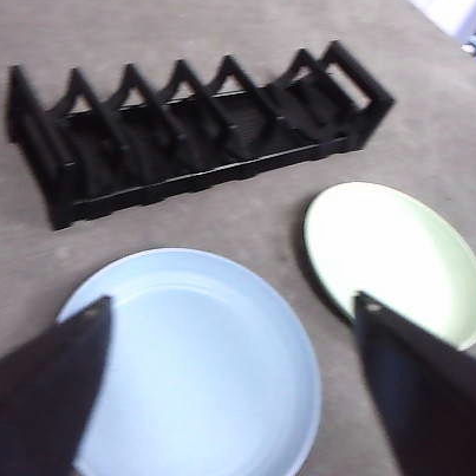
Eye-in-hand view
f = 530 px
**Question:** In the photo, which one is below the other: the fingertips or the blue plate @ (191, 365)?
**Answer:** the blue plate @ (191, 365)

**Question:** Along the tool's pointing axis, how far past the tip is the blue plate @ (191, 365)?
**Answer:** 8.8 in

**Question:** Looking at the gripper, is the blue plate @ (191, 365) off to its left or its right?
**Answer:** left

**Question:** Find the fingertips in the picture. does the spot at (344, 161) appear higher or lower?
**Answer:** higher

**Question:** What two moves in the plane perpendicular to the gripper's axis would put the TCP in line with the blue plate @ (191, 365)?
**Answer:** 1.2 in left and 7.3 in down

